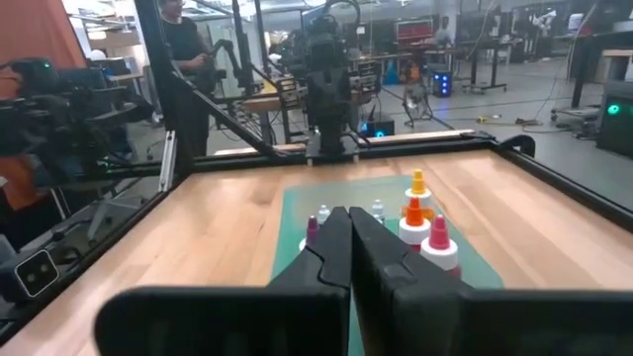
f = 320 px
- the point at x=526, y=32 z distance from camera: 412.5 cm.
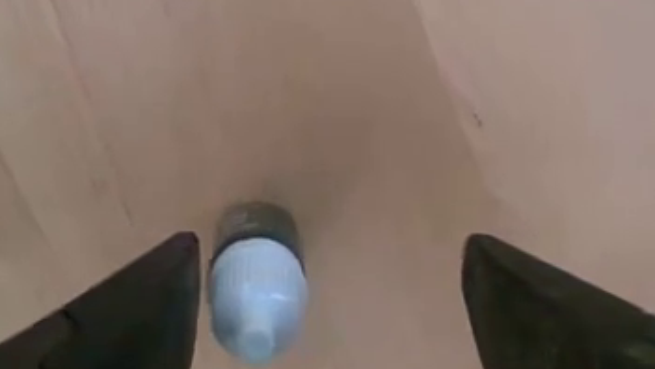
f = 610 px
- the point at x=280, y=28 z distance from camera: 13.6 cm.
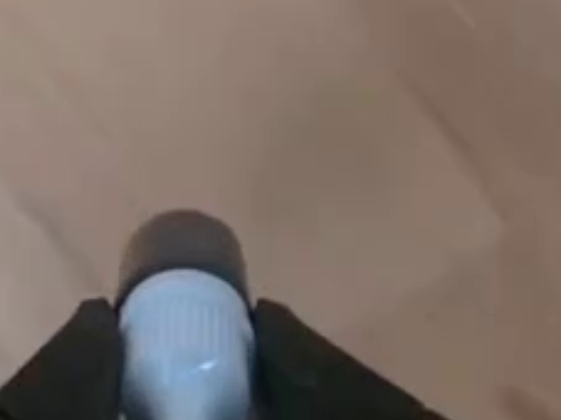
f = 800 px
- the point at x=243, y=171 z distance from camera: 14.8 cm.
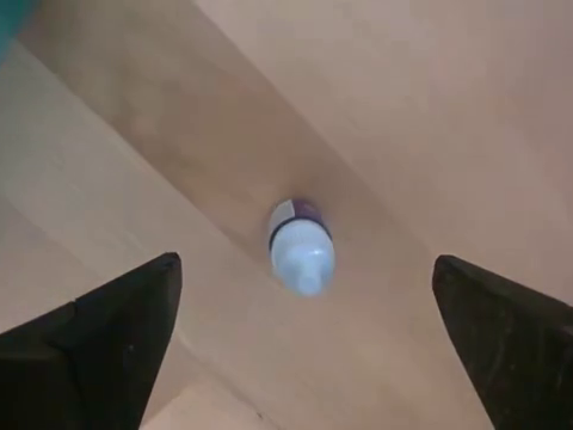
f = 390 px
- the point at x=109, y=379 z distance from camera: 7.0 cm.
